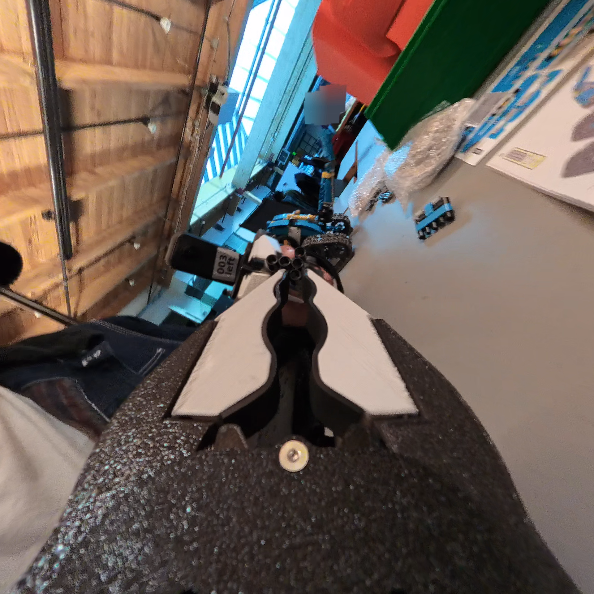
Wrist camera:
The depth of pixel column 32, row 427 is 248 millimeters.
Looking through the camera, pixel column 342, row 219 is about 525 millimeters away.
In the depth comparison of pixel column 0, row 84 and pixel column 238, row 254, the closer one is pixel column 238, row 254.
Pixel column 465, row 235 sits 209 millimeters from the camera.
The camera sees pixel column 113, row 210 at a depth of 4101 millimeters.
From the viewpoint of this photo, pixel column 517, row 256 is 158 millimeters away.
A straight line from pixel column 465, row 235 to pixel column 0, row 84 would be 3339 millimeters long.
